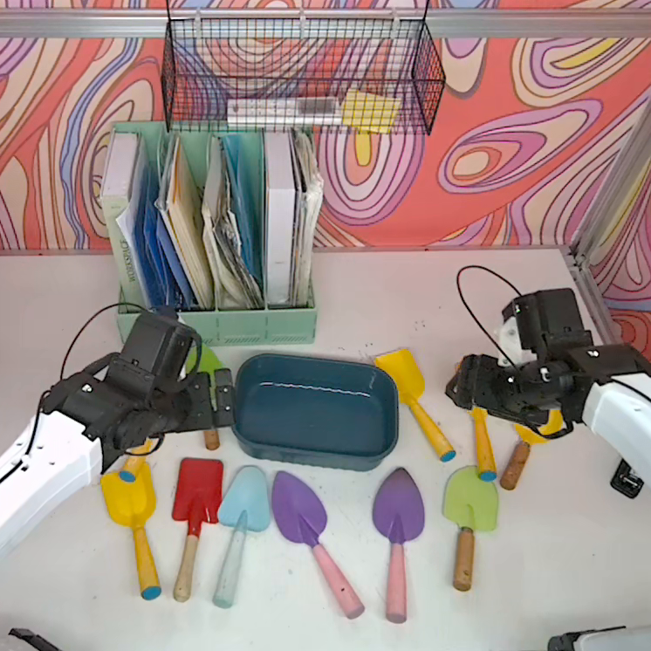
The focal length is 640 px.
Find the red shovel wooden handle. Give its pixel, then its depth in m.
(196, 483), 0.928 m
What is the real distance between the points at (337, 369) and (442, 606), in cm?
34.8
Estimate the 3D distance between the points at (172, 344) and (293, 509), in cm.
39.4
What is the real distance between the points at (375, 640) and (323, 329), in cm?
49.6
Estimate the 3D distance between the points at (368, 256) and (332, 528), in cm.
57.5
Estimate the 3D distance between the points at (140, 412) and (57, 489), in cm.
10.3
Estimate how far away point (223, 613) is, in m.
0.82
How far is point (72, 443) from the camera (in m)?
0.53
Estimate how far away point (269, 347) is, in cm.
108.3
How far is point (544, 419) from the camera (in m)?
0.78
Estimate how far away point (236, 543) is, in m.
0.86
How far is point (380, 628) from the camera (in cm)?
81.1
